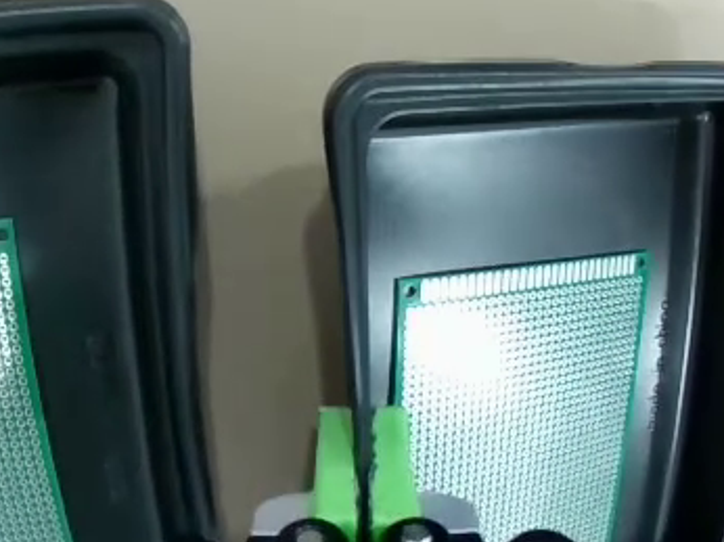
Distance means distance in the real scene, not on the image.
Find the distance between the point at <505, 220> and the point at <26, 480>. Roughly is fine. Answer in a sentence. The distance separating the point at <505, 220> and the point at <26, 480> is roughly 5 inches.
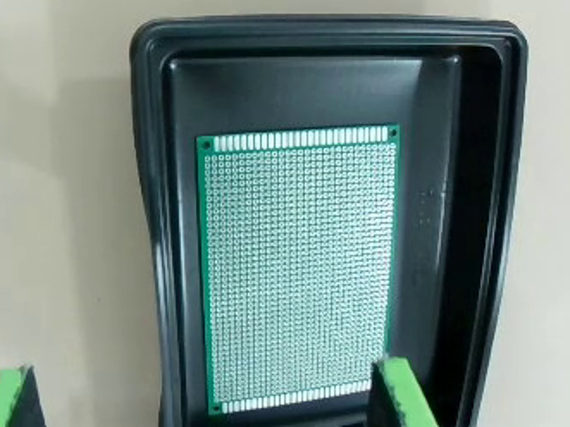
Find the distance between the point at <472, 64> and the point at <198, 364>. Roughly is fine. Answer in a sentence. The distance separating the point at <472, 64> and the point at <198, 364> is roughly 6 inches.
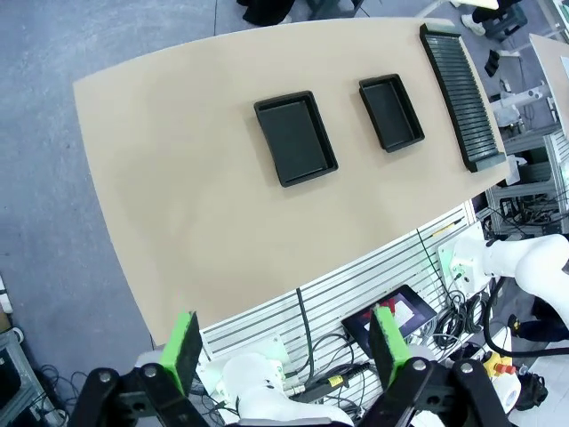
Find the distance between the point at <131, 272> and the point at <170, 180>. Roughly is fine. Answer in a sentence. The distance separating the point at <131, 272> and the point at <170, 180> is roughly 8 inches.
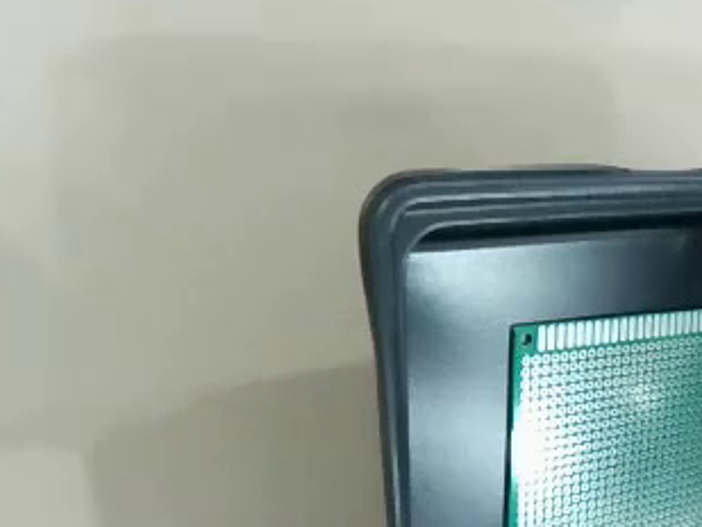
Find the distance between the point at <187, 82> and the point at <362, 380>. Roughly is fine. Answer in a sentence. The distance separating the point at <187, 82> and the point at <362, 380> is roughly 3 inches.
